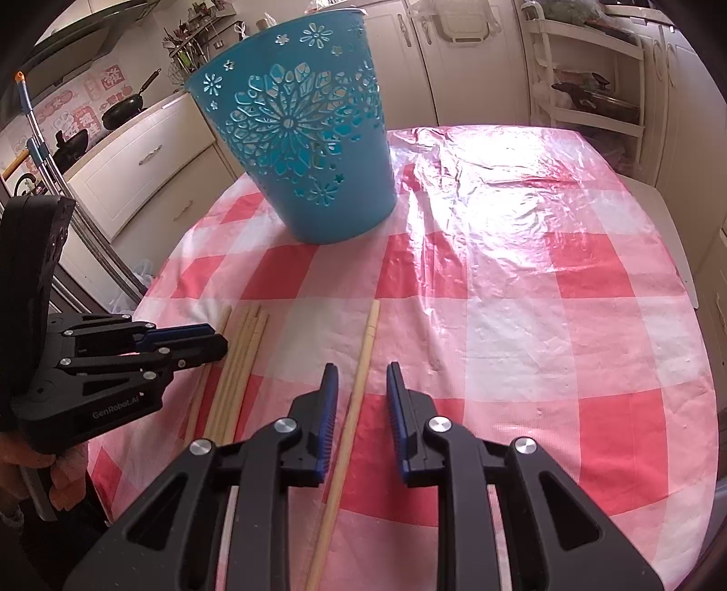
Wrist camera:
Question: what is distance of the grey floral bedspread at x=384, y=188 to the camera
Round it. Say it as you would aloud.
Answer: No grey floral bedspread visible.

Question: How far from the camera would you say the lone chopstick at x=365, y=345 is? Round it. Say it as you would aloud.
Answer: Six inches.

